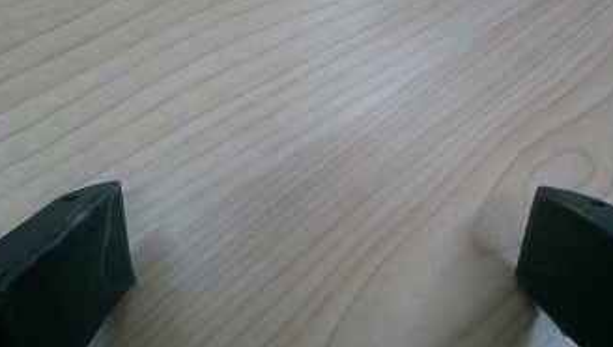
Operator: Let me check the distance from pixel (x=313, y=114) to pixel (x=133, y=267).
1. 160 mm 2. 258 mm 3. 100 mm 4. 62 mm
Robot: 4.
Operator: For pixel (x=253, y=271) and pixel (x=313, y=114), which is farther from the camera?
1. pixel (x=253, y=271) 2. pixel (x=313, y=114)
Robot: 2.
Operator: How far does the camera sit from pixel (x=539, y=286)?
1. 82 mm 2. 120 mm 3. 56 mm
Robot: 1.
Operator: How far from the camera would you say pixel (x=133, y=267) is?
1. 93 mm 2. 39 mm 3. 60 mm 4. 145 mm
Robot: 1.
Operator: What is the distance between the camera and pixel (x=307, y=314)?
1. 149 mm 2. 55 mm 3. 91 mm 4. 34 mm
Robot: 3.
Operator: Determine whether pixel (x=370, y=282) is located at a distance greater than 50 mm from the camera.
1. Yes 2. No
Robot: 1.
